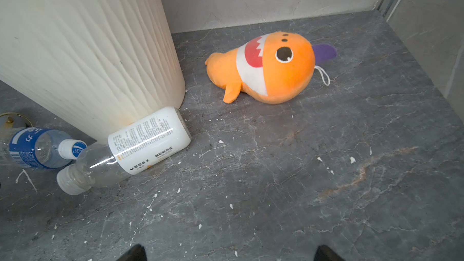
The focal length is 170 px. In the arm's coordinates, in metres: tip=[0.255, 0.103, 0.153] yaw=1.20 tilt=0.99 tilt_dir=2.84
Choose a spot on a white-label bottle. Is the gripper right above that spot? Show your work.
White-label bottle: at (144, 145)
Where the gripper would land: (241, 256)
Gap right in the image ≈ -0.128 m
Gap up in the image ≈ 0.127 m
Image right, in the arm's axes = (cos(yaw), sin(yaw)) = (cos(1.20), sin(1.20)) = (0.362, 0.932)
Image up, in the arm's axes = (-sin(yaw), cos(yaw)) = (-0.932, 0.362)
Move = gap right * image right + gap up * image up = -0.128 * (0.362, 0.932) + 0.127 * (-0.932, 0.362) = (-0.165, -0.073) m
Goal = tip + move = (0.255, 0.103) + (-0.165, -0.073) = (0.090, 0.030) m
Length of the move = sqrt((-0.165)^2 + (-0.073)^2) = 0.180 m
Lined up (within 0.02 m)? 0.180 >= 0.02, so no
